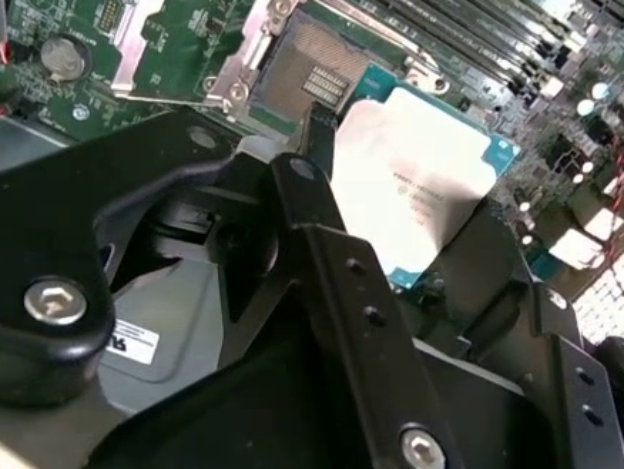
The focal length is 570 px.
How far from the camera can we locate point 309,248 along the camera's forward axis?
90 mm

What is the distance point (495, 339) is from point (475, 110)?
0.175 metres

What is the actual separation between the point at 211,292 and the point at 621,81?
0.219 meters

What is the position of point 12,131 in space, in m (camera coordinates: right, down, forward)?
(-0.146, -0.050, 0.280)

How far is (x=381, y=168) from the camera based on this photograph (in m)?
0.144

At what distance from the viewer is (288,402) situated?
71 millimetres

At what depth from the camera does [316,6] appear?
250 millimetres

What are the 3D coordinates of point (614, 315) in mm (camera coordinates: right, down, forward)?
(142, 38, 257)

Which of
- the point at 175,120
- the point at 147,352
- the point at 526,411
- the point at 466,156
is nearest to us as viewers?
the point at 526,411

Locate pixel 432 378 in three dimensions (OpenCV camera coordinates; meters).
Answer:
(0.019, 0.022, 0.087)

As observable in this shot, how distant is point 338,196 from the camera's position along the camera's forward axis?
0.149 m

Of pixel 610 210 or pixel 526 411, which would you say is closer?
pixel 526 411

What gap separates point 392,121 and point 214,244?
56 mm

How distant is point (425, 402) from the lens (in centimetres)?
7.1

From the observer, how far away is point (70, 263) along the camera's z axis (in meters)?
0.072

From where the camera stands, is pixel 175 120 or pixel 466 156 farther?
pixel 466 156

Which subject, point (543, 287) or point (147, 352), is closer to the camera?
point (543, 287)

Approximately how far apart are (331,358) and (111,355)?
15.8 centimetres

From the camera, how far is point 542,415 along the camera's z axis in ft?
0.285

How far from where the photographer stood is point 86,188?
0.085m

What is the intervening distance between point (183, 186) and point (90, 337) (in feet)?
0.135

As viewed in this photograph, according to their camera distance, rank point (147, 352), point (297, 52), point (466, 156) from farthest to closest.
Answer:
point (297, 52)
point (147, 352)
point (466, 156)

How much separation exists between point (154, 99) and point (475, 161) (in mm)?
187
